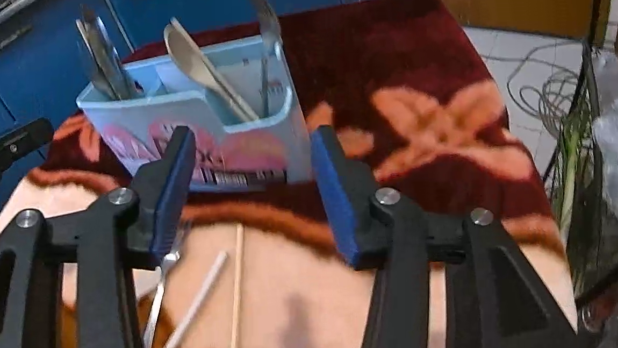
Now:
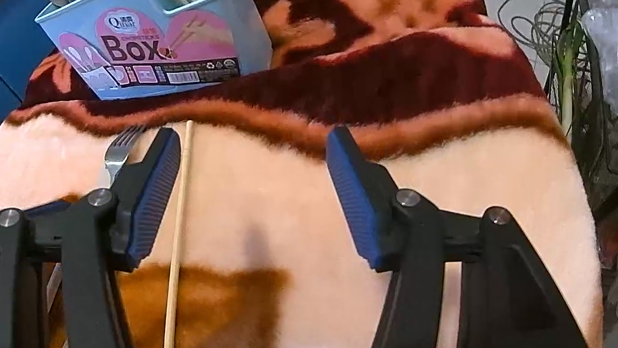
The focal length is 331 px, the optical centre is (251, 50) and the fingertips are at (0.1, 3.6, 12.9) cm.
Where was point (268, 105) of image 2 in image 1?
[316, 218]
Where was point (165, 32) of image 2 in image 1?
[220, 143]
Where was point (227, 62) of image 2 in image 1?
[276, 172]
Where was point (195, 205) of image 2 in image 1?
[249, 304]
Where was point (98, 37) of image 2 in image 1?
[149, 138]
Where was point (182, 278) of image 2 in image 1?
out of view
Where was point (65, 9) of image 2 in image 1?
[117, 106]
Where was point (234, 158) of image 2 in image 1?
[285, 264]
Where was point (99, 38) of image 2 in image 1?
[150, 138]
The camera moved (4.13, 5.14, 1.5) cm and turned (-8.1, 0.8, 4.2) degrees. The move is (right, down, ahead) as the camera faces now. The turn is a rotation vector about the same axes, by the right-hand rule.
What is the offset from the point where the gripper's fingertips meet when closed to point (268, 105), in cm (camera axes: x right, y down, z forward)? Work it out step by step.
In image 1: (316, 218)
Lens distortion: too large to triangulate
Depth ≈ 21.8 cm
Right of the camera = (x − centre x) × depth / focal length = (268 − 251) × 21.8 / 331 = 1.1 cm
Down from the camera = (y − centre y) × depth / focal length = (105 − 50) × 21.8 / 331 = 3.6 cm
Offset = (right, down, depth) − fingertips = (1.1, 3.6, 21.8) − (0.1, 3.6, 12.9) = (1.0, 0.0, 8.9) cm
Is that point where the fingertips would close? no
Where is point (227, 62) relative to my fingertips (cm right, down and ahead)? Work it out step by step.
In image 1: (276, 172)
Lens distortion: too large to triangulate
Depth ≈ 25.1 cm
Right of the camera = (x − centre x) × depth / focal length = (227 − 251) × 25.1 / 331 = -1.8 cm
Down from the camera = (y − centre y) × depth / focal length = (62 − 50) × 25.1 / 331 = 0.9 cm
Offset = (right, down, depth) − fingertips = (-1.8, 0.9, 25.1) − (0.1, 3.6, 12.9) = (-1.9, -2.7, 12.2) cm
Is that point where the fingertips would close? no
